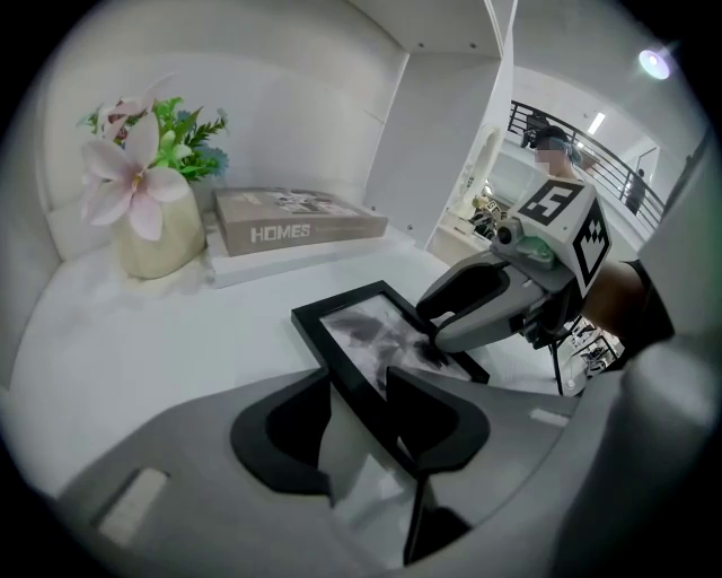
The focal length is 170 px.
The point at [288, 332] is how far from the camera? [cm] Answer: ~13.3 cm
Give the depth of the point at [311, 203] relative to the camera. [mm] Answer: ~252 mm
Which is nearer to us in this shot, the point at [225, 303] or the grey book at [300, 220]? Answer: the point at [225, 303]
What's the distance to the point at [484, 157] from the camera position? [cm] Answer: ~104.8 cm
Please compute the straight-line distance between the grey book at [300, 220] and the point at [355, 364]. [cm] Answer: ~17.2 cm
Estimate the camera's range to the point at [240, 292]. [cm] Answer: ~14.6 cm
